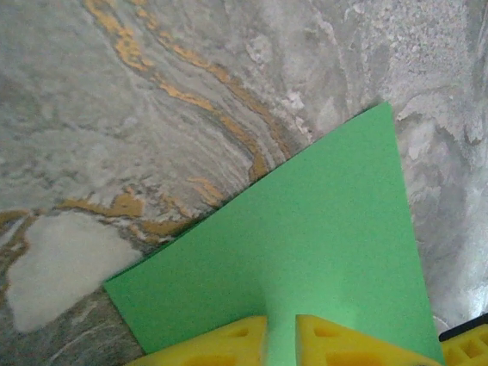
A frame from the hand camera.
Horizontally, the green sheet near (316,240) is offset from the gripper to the right.
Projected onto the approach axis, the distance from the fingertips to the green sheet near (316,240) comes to 0.7 inches.
